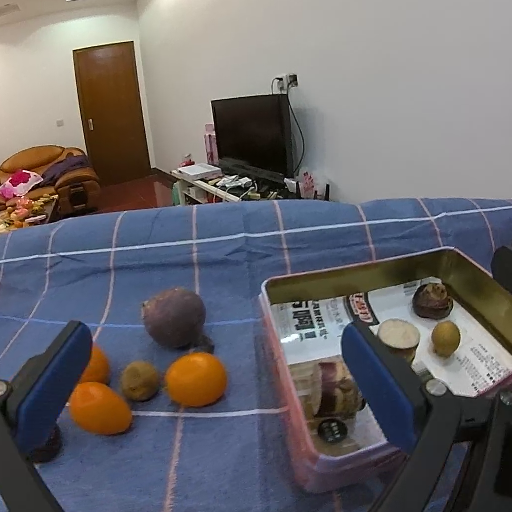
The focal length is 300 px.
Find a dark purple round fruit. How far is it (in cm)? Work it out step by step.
Position in the image: (174, 318)
Edge pixels: (145, 326), (205, 311)
Size in the image = sqrt((205 - 145)^2 + (326 - 311)^2) = 62 px
Physical size: about 4.7 cm
Distance from the camera = focal length * physical size / size in the image = 300 * 4.7 / 62 = 22.7 cm
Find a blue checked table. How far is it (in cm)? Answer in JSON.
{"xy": [203, 256], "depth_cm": 29.7}
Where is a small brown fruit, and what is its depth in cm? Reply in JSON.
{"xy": [139, 380], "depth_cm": 18.0}
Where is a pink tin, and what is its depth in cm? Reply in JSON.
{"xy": [328, 458], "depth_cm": 9.6}
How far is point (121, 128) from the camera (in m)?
3.999
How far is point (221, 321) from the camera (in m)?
0.255
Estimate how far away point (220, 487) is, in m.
0.123
